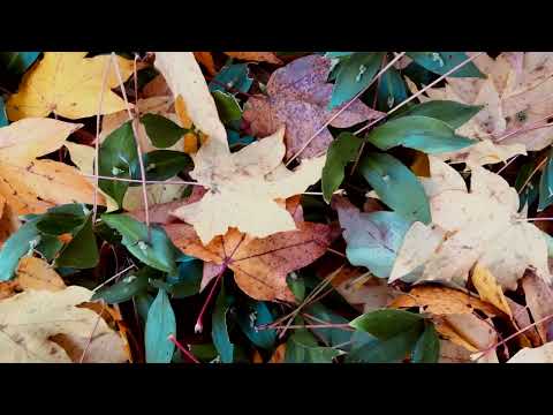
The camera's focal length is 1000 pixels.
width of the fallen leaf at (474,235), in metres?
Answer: 0.084
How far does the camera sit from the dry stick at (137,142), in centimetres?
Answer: 62.1
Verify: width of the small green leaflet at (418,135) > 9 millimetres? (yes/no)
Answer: Yes.
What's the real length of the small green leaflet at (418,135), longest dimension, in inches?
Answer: 2.6
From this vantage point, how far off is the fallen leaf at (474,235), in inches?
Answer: 23.9
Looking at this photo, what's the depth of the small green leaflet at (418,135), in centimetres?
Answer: 61.0
